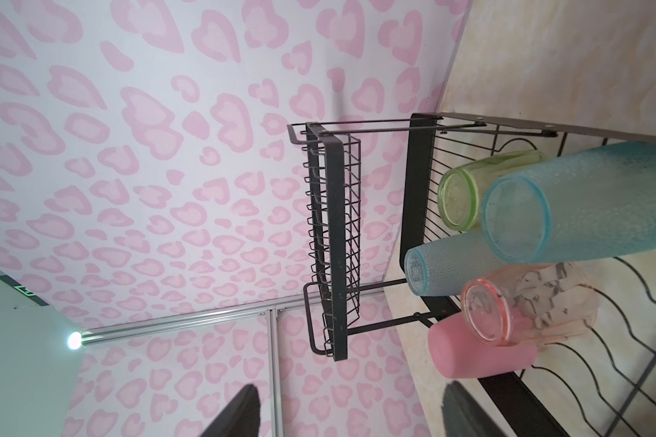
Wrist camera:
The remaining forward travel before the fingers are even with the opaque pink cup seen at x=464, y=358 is 158 mm.
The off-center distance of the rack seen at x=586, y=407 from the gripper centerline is 237 mm right.
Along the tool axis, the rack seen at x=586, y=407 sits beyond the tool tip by 114 mm.
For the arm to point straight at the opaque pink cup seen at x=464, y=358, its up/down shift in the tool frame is 156 mm down.
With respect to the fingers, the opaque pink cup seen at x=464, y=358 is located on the right.
